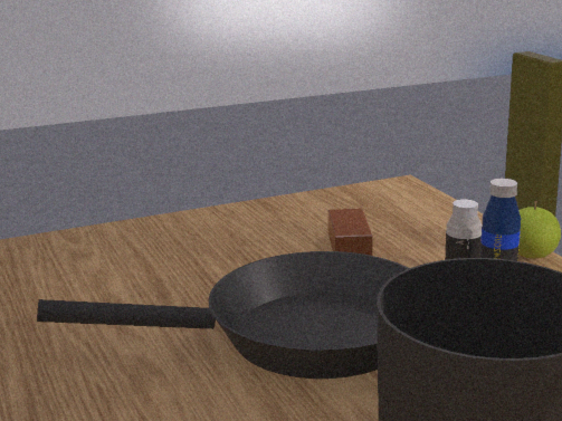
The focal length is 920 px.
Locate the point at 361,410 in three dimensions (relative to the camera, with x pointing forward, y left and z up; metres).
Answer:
(0.848, -0.074, -0.184)

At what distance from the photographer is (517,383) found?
70.3cm

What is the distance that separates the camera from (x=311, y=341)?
967 millimetres

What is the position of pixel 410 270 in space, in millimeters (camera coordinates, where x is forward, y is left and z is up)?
(860, -121, -57)

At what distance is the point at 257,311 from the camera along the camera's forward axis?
3.403 ft

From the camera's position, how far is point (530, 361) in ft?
2.283

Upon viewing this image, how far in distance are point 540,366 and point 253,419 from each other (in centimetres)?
27.3

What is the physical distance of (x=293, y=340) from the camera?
971 mm

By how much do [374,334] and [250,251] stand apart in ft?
0.924

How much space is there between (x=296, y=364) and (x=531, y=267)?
243 millimetres

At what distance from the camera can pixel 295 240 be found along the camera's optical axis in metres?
1.242

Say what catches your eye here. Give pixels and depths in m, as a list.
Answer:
- block (350, 231): 1.171 m
- pan (274, 313): 1.031 m
- bottle (464, 231): 1.085 m
- pot (520, 396): 0.707 m

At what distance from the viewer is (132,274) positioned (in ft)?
3.778

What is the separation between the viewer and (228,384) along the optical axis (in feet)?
2.947
